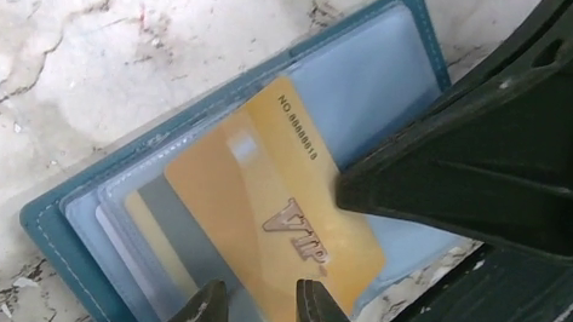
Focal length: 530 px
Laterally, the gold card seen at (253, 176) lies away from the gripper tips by 4 millimetres left.
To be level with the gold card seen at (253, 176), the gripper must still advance 43 millimetres.
